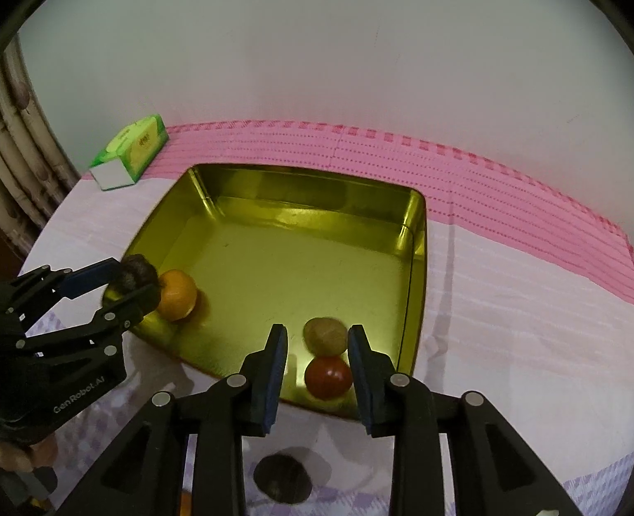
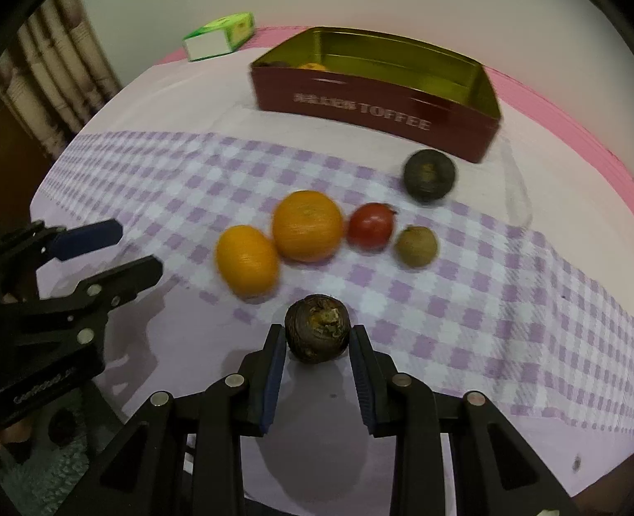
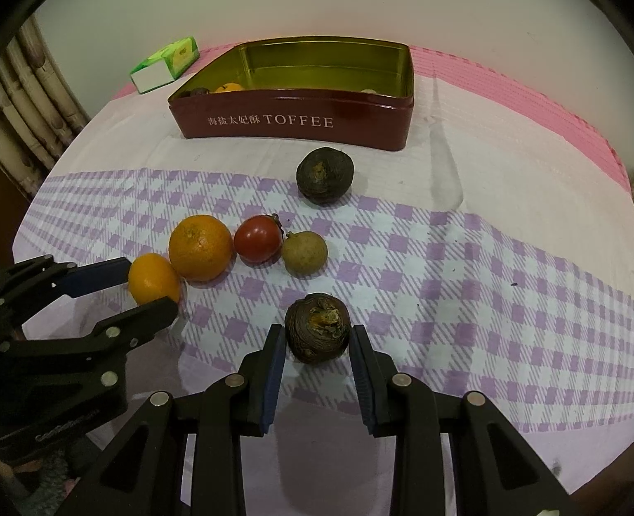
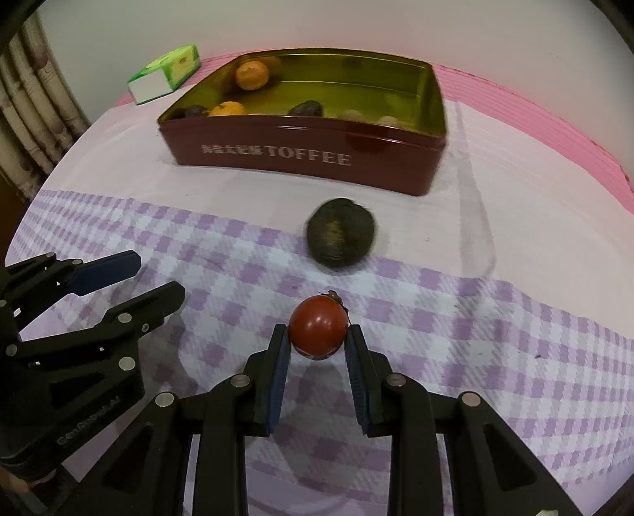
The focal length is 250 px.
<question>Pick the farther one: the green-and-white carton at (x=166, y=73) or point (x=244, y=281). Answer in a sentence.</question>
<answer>Of the green-and-white carton at (x=166, y=73) and point (x=244, y=281), the one with the larger depth is the green-and-white carton at (x=166, y=73).</answer>
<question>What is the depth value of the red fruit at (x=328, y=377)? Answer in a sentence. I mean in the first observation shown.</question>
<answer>The camera's distance to the red fruit at (x=328, y=377) comes out to 14.5 cm.</answer>
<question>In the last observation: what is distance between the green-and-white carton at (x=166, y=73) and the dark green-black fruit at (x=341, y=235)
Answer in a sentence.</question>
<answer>As the crow flies, the green-and-white carton at (x=166, y=73) to the dark green-black fruit at (x=341, y=235) is 44.0 cm.</answer>
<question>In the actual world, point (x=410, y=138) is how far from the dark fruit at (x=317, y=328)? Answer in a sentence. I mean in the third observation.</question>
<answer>From point (x=410, y=138) to the dark fruit at (x=317, y=328) it is 18.6 cm.</answer>
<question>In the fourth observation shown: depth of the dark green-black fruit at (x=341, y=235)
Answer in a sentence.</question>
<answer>Relative to the camera, the dark green-black fruit at (x=341, y=235) sits at a depth of 13.1 cm.</answer>
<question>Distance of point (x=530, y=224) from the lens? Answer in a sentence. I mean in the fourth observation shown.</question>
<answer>The distance from the camera to point (x=530, y=224) is 15.5 cm.</answer>
